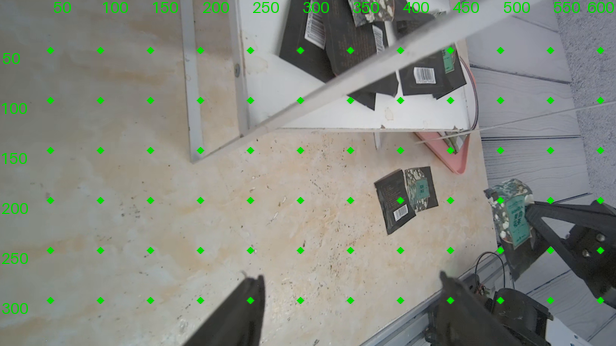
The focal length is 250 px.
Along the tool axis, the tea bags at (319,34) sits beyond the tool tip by 13.4 cm.
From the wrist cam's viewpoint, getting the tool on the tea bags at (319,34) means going up.
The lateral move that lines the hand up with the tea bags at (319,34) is 1.6 cm left.
